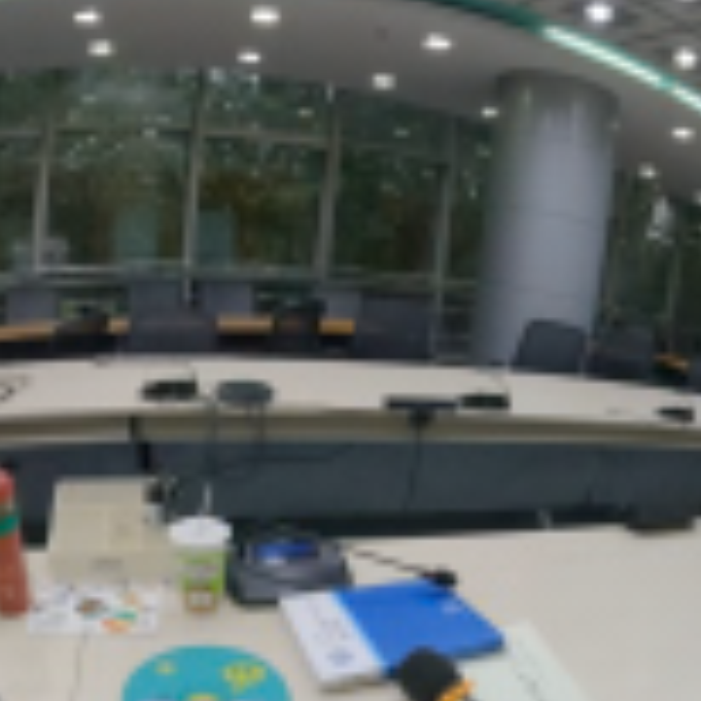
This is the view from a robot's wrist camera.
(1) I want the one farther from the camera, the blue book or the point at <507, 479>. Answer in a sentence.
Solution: Given the blue book and the point at <507, 479>, the farther one from the lens is the point at <507, 479>.
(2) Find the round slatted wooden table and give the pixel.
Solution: No round slatted wooden table in view, so I can't say.
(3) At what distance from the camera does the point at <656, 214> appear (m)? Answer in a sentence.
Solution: From where the picture was taken, the point at <656, 214> is about 7.35 m away.
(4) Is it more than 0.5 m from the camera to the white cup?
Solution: yes
